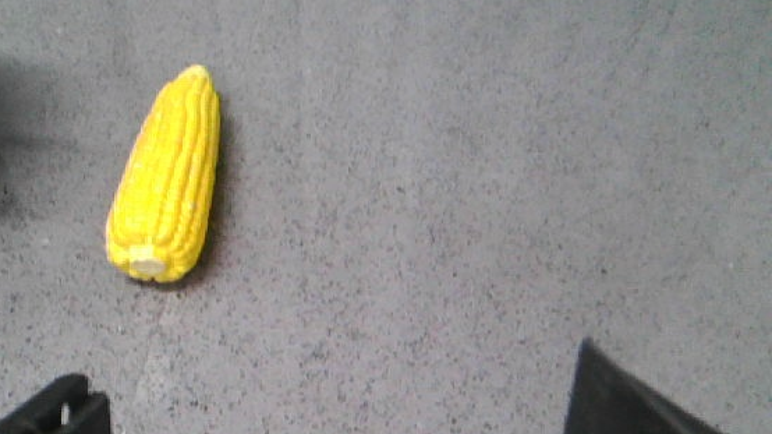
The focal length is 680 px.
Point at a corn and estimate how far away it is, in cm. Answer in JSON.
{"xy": [156, 223], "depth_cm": 34.8}
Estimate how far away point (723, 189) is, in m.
0.436
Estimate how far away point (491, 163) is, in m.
0.449
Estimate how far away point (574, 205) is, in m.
0.423
